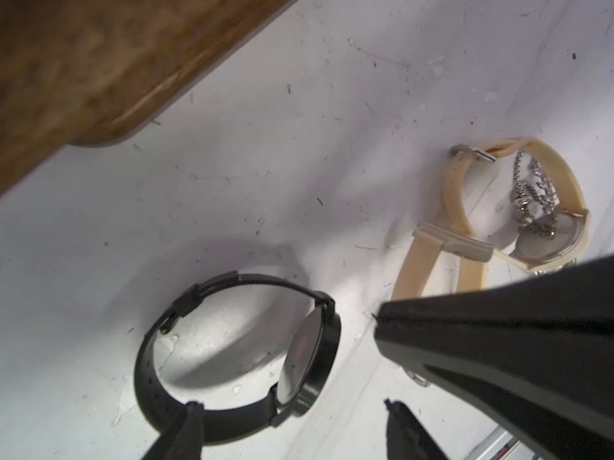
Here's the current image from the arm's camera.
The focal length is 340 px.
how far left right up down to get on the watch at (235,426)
left by 2.6 centimetres and down by 3.9 centimetres
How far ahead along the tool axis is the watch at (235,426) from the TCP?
approx. 2.5 centimetres
